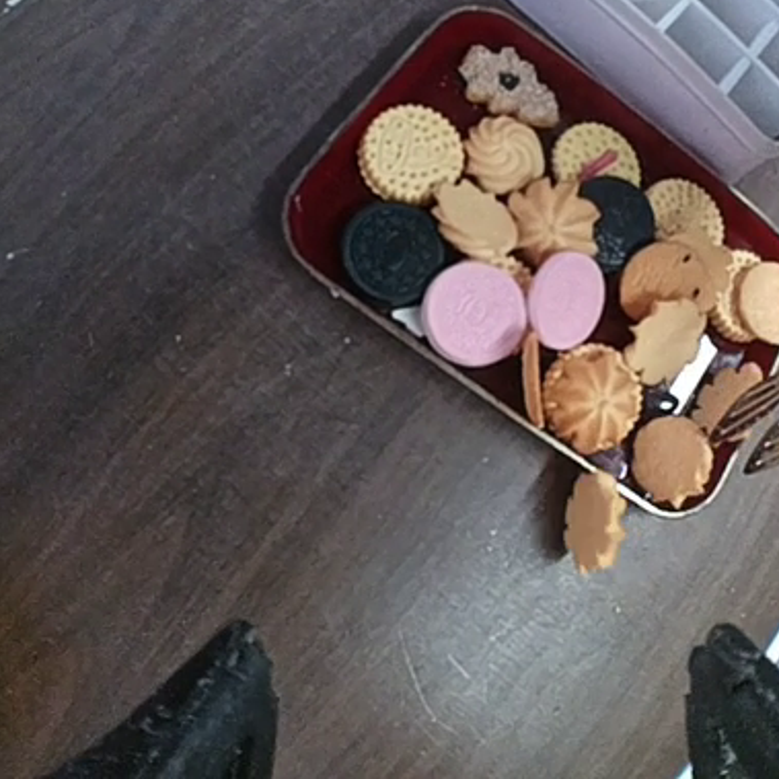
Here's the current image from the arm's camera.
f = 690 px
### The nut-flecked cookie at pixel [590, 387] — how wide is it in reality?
Approx. 4.5 cm.

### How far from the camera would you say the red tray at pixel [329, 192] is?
Approx. 30.0 cm.

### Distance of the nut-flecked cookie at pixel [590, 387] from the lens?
Approx. 29.3 cm.

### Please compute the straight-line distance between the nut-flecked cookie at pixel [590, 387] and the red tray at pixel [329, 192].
Approx. 14.3 cm.

